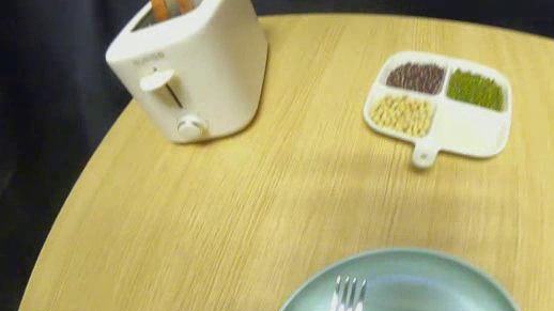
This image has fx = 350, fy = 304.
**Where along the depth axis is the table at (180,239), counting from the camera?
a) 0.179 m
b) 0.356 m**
b) 0.356 m

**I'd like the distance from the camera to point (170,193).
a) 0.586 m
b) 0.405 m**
b) 0.405 m

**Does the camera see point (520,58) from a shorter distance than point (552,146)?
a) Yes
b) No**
b) No

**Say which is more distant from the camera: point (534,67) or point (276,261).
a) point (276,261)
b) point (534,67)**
b) point (534,67)

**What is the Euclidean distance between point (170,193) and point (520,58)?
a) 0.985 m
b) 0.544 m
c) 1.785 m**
b) 0.544 m

